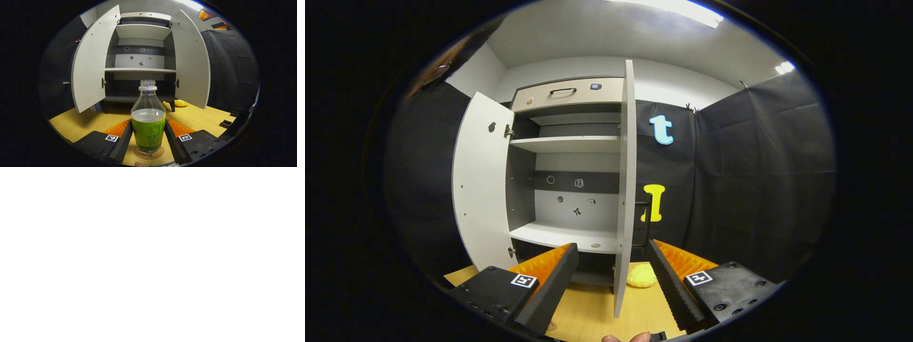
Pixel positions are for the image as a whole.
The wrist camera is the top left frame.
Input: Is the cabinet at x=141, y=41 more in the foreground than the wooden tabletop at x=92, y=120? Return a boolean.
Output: False
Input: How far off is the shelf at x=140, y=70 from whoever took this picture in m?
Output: Approximately 0.42 meters
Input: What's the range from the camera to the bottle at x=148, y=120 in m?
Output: Approximately 0.10 meters
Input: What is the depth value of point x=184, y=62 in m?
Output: Approximately 0.37 meters
